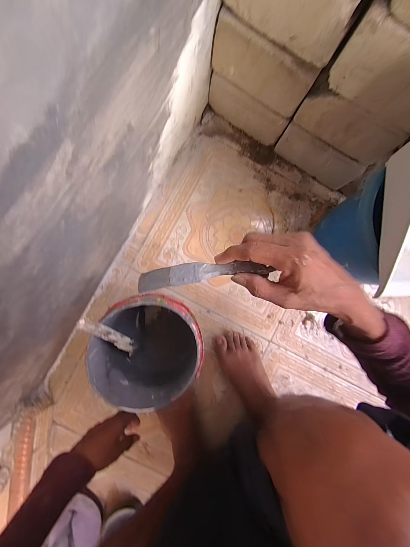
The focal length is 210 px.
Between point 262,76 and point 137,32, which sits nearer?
point 137,32

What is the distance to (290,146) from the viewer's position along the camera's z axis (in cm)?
51.9

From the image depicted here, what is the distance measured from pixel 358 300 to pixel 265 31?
17.60 inches

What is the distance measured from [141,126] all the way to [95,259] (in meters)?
0.25

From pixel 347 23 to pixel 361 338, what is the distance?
43.1cm

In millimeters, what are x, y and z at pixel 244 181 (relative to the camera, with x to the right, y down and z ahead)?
(103, -239, 556)

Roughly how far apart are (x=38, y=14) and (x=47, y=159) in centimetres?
10.1

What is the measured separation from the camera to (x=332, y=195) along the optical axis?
0.57 m

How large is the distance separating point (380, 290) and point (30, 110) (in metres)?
0.45

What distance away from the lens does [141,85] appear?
27.8 centimetres

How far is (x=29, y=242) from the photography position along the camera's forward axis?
249mm

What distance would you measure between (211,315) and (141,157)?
37.2cm

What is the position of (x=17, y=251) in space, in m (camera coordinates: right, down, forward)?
(-0.211, -0.024, 0.239)

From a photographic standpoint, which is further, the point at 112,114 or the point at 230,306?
the point at 230,306

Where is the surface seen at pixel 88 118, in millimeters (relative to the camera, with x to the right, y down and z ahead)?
(-126, -168, 231)

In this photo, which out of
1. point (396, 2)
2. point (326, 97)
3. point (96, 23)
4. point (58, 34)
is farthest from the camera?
point (326, 97)

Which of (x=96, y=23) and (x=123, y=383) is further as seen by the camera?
(x=123, y=383)

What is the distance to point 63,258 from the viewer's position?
1.071 ft

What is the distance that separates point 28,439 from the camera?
0.45 meters

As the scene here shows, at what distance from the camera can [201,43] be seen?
1.203ft

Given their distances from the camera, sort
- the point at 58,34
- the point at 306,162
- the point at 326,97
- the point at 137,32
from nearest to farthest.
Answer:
the point at 58,34 < the point at 137,32 < the point at 326,97 < the point at 306,162

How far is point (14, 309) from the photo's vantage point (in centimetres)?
28.4

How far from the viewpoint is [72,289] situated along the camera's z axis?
0.39m
